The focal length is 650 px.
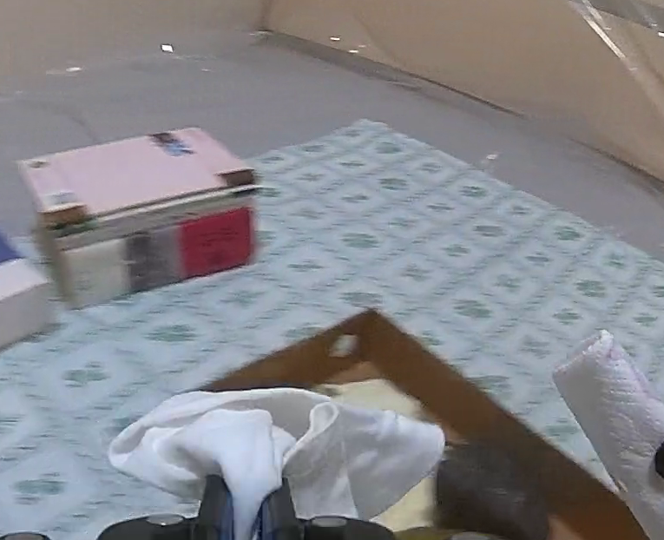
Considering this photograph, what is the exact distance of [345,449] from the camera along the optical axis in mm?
159

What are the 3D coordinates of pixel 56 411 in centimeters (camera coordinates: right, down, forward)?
(-24.0, 12.2, 52.3)

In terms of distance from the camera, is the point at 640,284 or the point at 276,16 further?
the point at 276,16

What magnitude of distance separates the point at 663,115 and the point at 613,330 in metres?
0.669

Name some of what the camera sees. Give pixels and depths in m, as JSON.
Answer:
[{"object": "towel", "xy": [638, 444], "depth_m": 0.249}, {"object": "pink box", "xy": [147, 210], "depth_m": 0.656}, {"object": "white sock", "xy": [269, 444], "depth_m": 0.140}, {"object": "open cardboard box", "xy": [451, 375], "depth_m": 0.545}]

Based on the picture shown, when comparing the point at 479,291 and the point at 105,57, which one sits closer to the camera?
the point at 479,291

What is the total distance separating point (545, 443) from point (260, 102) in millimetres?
967

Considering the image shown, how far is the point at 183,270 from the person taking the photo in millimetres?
709

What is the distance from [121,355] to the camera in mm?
596

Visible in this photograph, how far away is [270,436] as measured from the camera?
14.3 centimetres

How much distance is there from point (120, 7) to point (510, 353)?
128.4cm

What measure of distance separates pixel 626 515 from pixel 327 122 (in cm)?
92.7

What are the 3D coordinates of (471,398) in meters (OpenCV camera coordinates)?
(0.120, 0.106, 0.534)

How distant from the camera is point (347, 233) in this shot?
2.785ft

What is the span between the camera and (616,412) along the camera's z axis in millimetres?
252

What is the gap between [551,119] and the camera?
1367mm

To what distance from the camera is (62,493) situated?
17.84 inches

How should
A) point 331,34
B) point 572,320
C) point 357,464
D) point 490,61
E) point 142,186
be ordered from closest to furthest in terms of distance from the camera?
point 357,464 → point 142,186 → point 572,320 → point 490,61 → point 331,34
